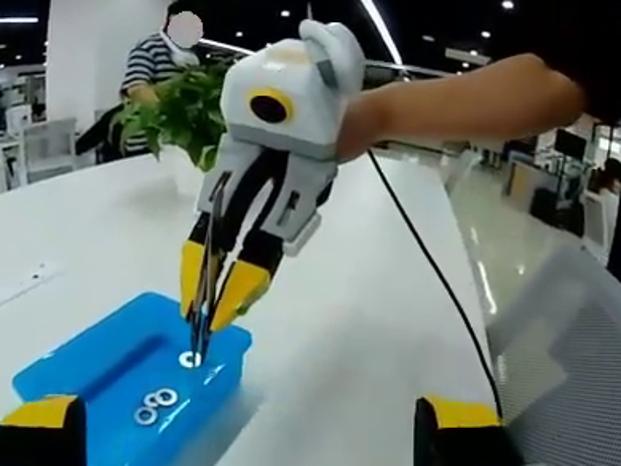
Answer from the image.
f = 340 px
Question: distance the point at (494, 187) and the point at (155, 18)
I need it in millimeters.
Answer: 5965mm

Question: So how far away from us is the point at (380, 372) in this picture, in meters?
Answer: 0.315m

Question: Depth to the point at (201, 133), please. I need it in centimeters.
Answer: 64.7cm

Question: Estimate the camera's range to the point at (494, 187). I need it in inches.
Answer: 222.4in

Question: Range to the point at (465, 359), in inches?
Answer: 13.5in

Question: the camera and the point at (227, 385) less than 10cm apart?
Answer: No

